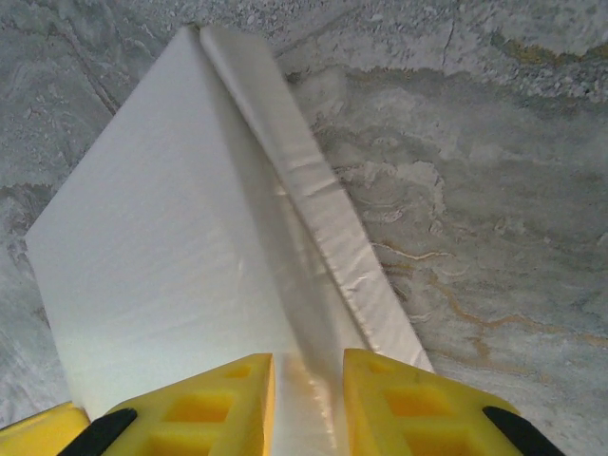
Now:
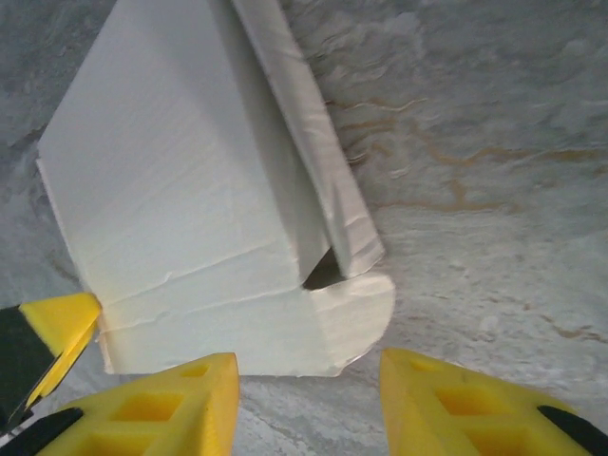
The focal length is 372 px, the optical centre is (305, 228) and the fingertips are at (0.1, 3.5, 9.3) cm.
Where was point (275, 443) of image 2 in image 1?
out of view
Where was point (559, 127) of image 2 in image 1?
[593, 313]
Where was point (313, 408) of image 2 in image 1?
out of view
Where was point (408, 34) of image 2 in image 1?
[425, 185]
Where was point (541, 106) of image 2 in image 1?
[574, 289]
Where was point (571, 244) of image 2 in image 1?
[603, 423]
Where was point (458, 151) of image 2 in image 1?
[482, 312]
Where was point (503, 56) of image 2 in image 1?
[533, 231]
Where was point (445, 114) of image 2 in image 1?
[468, 273]
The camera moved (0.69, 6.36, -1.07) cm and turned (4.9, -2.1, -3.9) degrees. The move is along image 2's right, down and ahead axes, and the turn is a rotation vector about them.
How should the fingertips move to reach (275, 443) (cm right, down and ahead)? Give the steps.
Match in image 1: out of view, so can't triangulate
Depth ≈ 19.5 cm
Right of the camera = (x - centre x) · depth / focal length = (275 - 305) · 19.5 / 372 = -1.6 cm
Down from the camera = (y - centre y) · depth / focal length = (443 - 228) · 19.5 / 372 = 11.3 cm
From the fingertips = (right, down, depth) - fingertips = (-1.6, 11.3, 19.5) - (0.1, 3.5, 9.3) = (-1.7, 7.8, 10.2) cm
Between the fingers? no
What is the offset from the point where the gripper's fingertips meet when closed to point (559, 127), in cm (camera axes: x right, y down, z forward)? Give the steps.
Match in image 1: (593, 313)
Lens distortion: small
Corrected for the turn = (593, 313) rotated by (-4.9, 2.1, 3.9) degrees = (616, 372)
Disparity in y = 372 - 127 = 245 px
Pixels from centre = 372 - 228 = 144 px
Depth = (focal length · move down - pixels from centre · move ahead) / disparity = (372 · 6.36 - 144 · (-1.07)) / 245 = (2365.92 - (-154.08)) / 245 = 2520 / 245 = 10.3 cm
Right of the camera = (x - centre x) · depth / focal length = (559 - 305) · 10.3 / 372 = 7.0 cm
Down from the camera = (y - centre y) · depth / focal length = (127 - 228) · 10.3 / 372 = -2.8 cm
From the fingertips = (right, down, depth) - fingertips = (7.0, -2.8, 10.3) - (0.1, 3.5, 9.3) = (6.9, -6.3, 1.0) cm
Between the fingers? no
